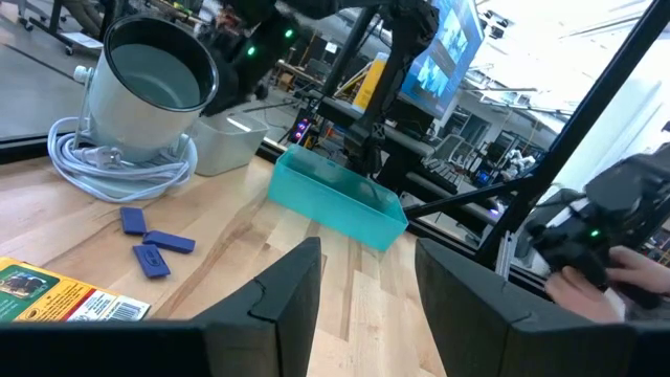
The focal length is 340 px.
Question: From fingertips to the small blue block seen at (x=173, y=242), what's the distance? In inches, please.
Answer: 11

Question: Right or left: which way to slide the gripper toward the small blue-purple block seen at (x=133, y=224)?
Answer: left

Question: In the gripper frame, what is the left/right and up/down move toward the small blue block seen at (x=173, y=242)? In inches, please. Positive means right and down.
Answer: (-7, 4)

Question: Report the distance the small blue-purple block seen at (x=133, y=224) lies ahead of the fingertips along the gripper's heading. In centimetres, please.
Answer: 20

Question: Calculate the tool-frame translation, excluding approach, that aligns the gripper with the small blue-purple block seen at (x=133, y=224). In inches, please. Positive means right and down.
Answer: (-8, 3)

